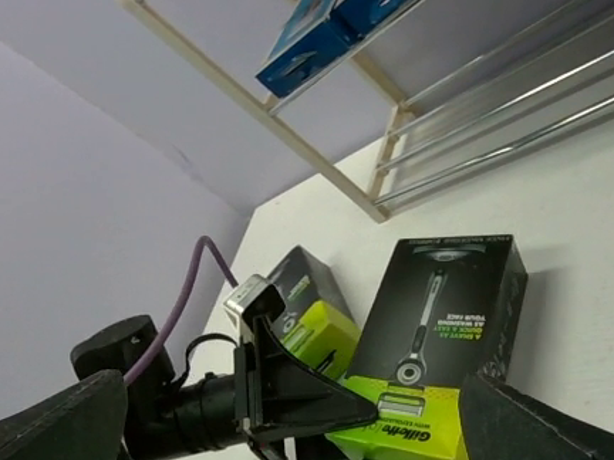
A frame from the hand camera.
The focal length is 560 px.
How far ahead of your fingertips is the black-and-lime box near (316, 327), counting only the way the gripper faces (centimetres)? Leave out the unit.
25.8
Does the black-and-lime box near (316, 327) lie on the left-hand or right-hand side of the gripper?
right
